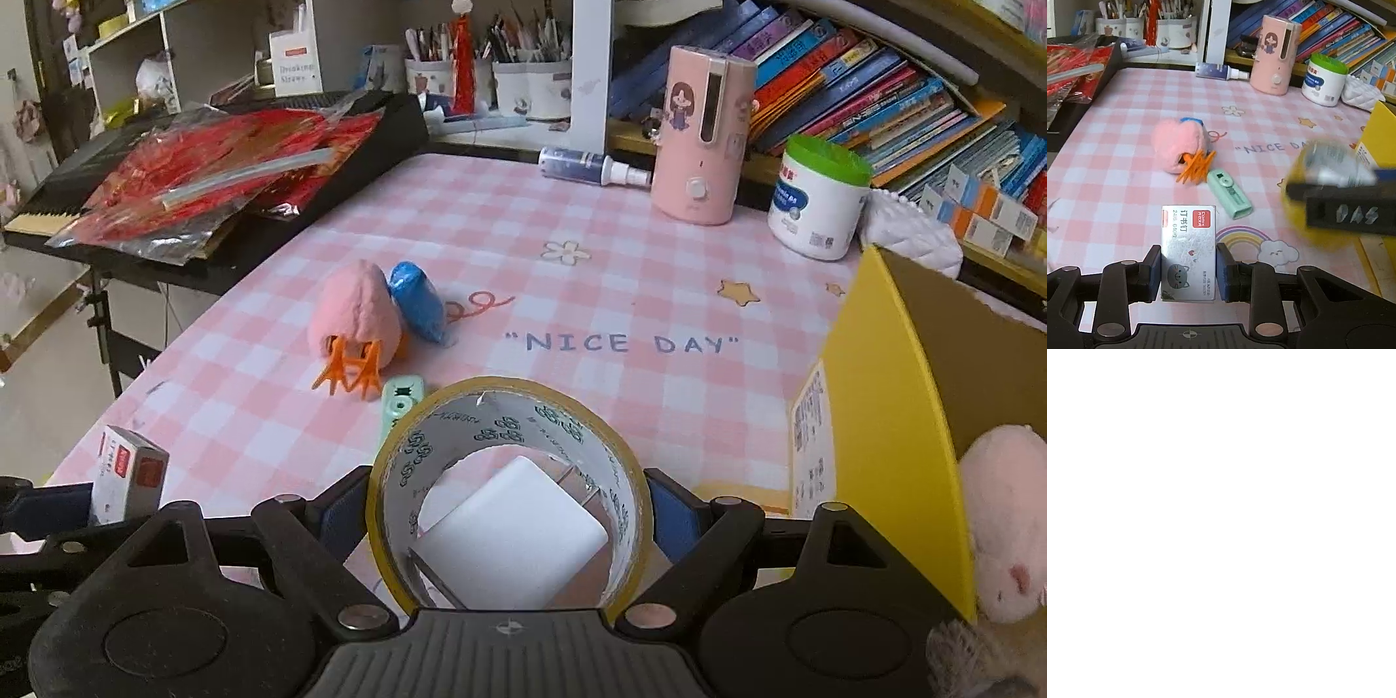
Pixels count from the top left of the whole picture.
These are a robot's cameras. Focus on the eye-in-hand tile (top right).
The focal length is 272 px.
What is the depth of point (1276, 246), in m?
0.256
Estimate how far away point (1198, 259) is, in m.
0.134
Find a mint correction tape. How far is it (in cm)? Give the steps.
Location: (1230, 198)
Endpoints: (1217, 200), (1238, 186)
Size in pixels = √((1238 - 1217)² + (200 - 186)²) = 25 px
Real size ≈ 2.8 cm
Distance = focal length · real size / size in pixels = 272 · 2.8 / 25 = 30.5 cm
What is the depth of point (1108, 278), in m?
0.086
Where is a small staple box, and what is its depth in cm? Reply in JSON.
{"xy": [1189, 250], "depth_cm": 13.6}
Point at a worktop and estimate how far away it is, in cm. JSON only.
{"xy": [1125, 138], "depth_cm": 36.6}
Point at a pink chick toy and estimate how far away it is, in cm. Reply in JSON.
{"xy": [1177, 146], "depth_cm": 28.6}
